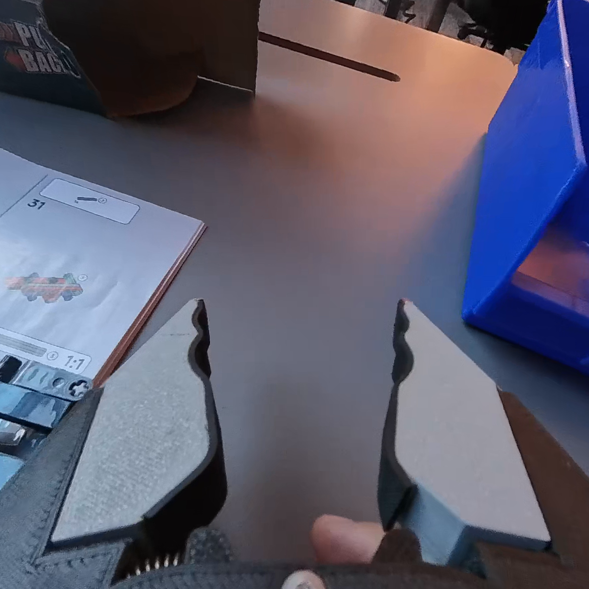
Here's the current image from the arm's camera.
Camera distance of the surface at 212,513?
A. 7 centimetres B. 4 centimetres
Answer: A
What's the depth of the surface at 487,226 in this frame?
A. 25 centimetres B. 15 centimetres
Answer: A
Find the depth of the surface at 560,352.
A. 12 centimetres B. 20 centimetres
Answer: B
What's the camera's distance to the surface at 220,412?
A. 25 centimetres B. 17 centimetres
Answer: B
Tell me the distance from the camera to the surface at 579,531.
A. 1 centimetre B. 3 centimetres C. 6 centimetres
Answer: C
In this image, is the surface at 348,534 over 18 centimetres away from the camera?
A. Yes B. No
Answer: B
